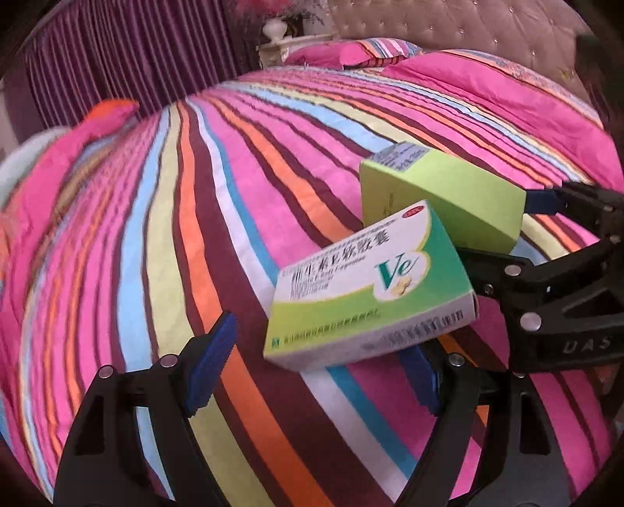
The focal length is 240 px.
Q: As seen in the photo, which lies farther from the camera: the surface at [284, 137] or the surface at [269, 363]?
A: The surface at [284, 137].
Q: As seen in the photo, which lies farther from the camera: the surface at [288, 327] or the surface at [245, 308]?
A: The surface at [245, 308].
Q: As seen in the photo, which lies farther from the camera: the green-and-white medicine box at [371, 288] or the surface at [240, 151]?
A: The surface at [240, 151].
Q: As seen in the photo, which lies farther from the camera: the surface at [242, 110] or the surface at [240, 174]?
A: The surface at [242, 110].
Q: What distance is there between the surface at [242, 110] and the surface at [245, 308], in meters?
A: 0.438 metres.
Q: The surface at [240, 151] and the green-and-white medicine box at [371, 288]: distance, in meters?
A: 0.255 metres.
